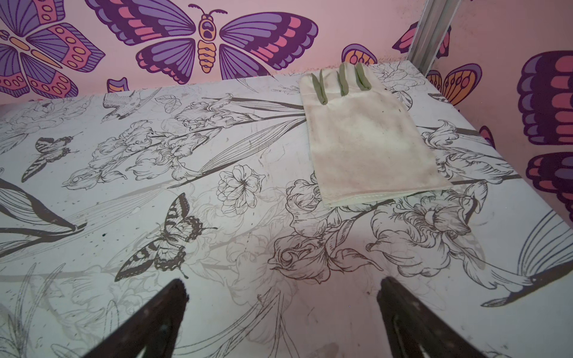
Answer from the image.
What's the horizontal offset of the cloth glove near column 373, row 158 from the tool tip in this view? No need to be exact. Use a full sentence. Laterally, the cloth glove near column 373, row 158 lies away from the gripper tips by 4in right.
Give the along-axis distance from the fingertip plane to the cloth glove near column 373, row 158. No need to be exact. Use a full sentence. Along the gripper's pointing direction, the cloth glove near column 373, row 158 lies ahead of the fingertips by 6in.
